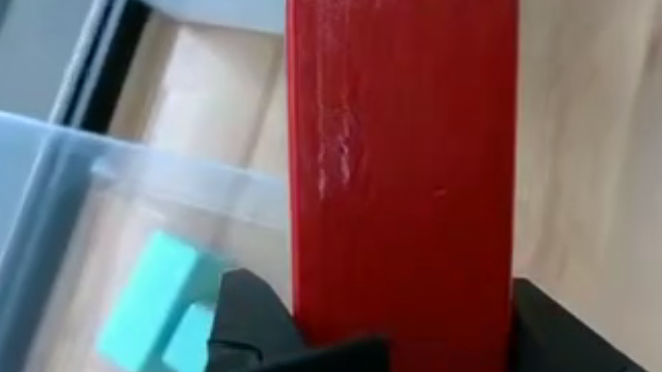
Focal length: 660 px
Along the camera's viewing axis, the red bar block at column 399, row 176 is 9 centimeters out.
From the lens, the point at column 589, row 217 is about 27 centimeters away.
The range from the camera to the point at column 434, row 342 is 9 centimeters.
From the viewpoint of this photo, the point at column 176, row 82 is 38 centimeters away.
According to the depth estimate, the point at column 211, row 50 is 38 centimeters from the camera.
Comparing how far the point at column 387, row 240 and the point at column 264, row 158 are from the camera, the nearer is the point at column 387, row 240.
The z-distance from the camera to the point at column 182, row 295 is 30 centimeters.
